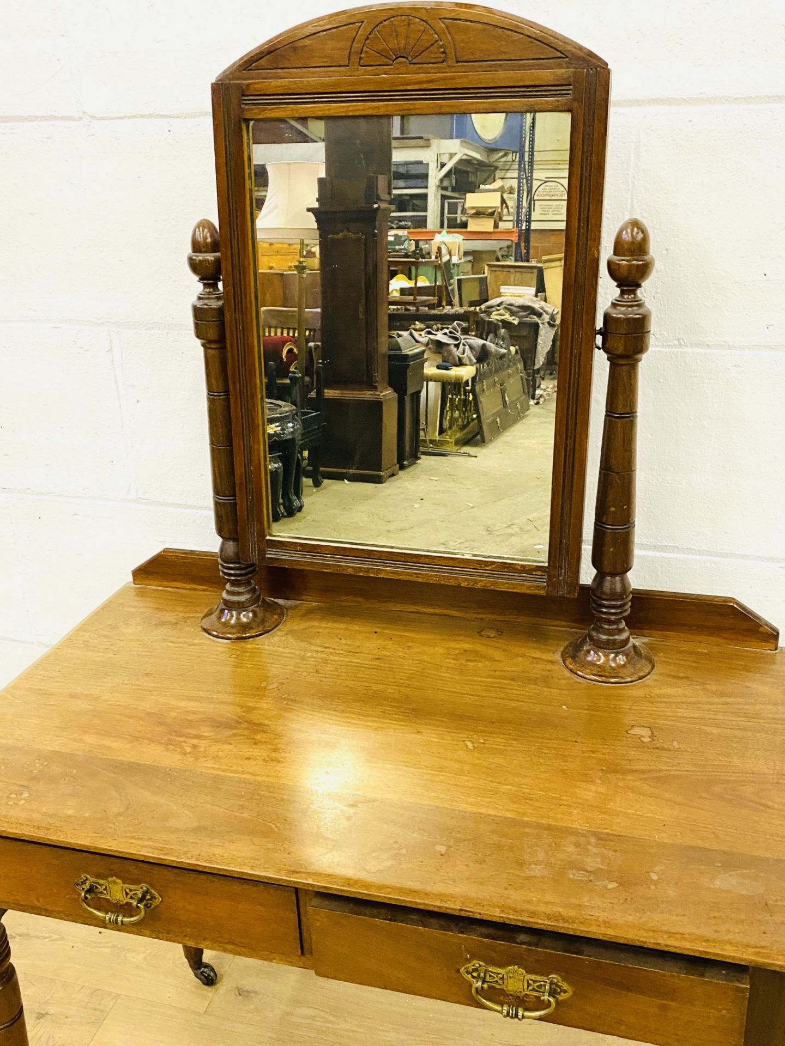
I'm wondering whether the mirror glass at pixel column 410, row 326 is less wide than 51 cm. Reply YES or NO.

YES

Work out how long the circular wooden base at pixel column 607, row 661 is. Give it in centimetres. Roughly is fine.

11 cm

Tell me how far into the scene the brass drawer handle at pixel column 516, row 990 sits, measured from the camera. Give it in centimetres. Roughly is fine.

139 cm

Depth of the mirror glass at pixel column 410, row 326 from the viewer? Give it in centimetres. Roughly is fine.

163 cm

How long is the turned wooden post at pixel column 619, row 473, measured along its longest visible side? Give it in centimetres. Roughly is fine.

55 cm

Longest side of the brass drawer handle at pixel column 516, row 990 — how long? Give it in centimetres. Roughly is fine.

11 cm

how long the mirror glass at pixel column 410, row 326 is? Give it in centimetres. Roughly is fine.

52 cm

